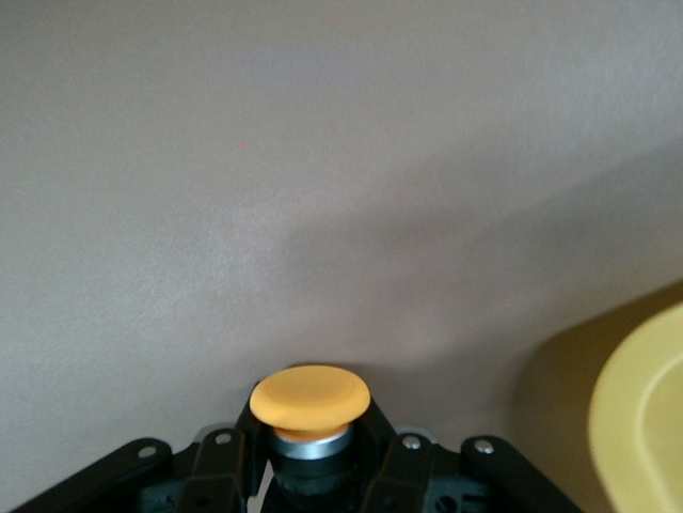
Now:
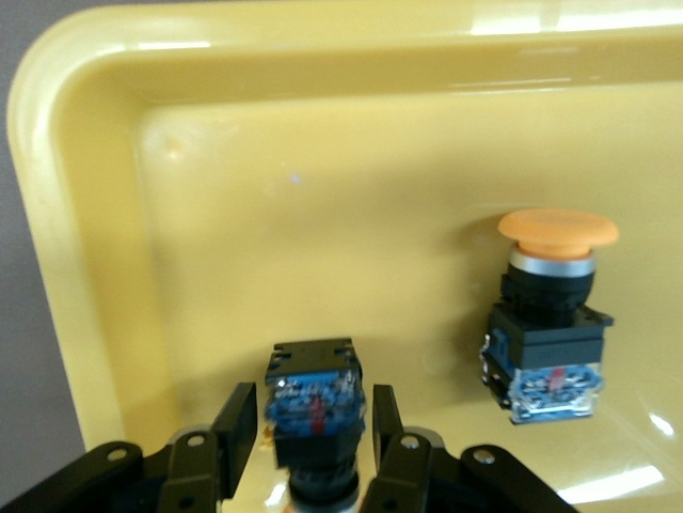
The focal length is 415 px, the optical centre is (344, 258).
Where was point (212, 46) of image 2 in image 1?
out of view
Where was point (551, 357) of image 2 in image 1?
out of view
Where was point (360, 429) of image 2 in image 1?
moved
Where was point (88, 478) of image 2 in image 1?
on the gripper
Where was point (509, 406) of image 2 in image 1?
out of view
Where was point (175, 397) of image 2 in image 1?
out of view
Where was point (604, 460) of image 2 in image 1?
out of view
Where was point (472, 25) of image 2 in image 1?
out of view
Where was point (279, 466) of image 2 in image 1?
out of view
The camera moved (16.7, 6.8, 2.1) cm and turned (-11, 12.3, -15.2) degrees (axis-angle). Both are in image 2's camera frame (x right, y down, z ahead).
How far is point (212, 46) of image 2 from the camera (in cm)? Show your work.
In image 1: out of view, so can't triangulate
Depth ≈ 11.6 cm
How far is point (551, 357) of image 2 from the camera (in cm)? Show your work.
In image 1: out of view, so can't triangulate
Depth ≈ 15.0 cm
